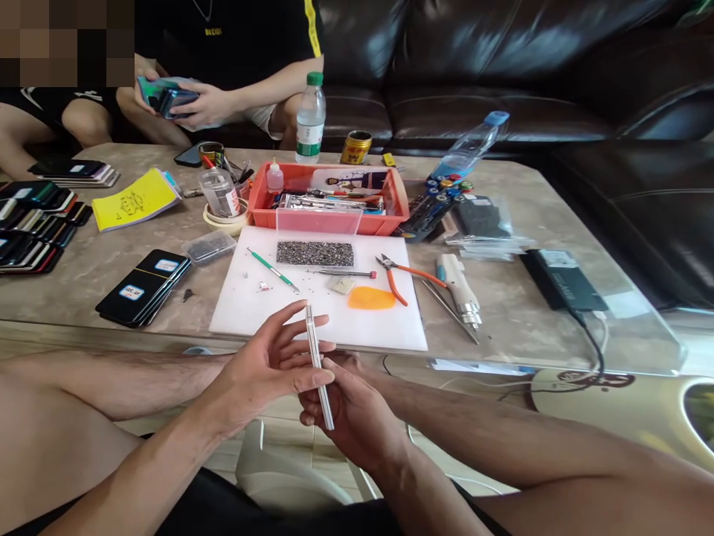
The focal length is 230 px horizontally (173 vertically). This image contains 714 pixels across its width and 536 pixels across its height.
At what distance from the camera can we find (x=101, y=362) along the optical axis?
242 mm

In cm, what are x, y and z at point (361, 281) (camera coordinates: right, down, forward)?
(0.6, 3.1, 42.2)

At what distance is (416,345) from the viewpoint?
1.277 ft

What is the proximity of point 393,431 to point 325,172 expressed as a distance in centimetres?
56.0

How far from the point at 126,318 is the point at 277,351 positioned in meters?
0.254

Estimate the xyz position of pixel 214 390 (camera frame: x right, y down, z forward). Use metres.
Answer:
(-0.119, 0.141, 0.174)

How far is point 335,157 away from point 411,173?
0.217 meters

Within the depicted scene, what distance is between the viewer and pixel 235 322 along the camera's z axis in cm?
32.6

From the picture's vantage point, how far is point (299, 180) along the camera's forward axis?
19.87 inches

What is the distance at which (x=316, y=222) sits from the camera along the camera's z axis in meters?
0.436

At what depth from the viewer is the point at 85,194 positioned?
399 mm

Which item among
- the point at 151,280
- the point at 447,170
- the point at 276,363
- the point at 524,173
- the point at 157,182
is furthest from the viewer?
the point at 524,173

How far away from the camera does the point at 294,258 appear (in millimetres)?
409

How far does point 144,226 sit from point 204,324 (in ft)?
1.046

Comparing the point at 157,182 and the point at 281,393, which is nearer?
the point at 281,393

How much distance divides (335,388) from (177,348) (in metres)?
0.623

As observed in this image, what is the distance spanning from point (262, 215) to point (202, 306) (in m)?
0.246

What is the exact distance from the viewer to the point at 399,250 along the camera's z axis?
19.33 inches

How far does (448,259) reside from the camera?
19.88 inches

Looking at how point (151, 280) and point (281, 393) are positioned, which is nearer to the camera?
point (281, 393)

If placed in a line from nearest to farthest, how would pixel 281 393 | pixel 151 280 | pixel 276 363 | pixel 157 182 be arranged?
pixel 281 393 < pixel 276 363 < pixel 151 280 < pixel 157 182

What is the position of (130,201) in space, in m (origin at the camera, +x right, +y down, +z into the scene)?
(-0.496, -0.201, 0.400)

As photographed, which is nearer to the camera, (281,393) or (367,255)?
(281,393)
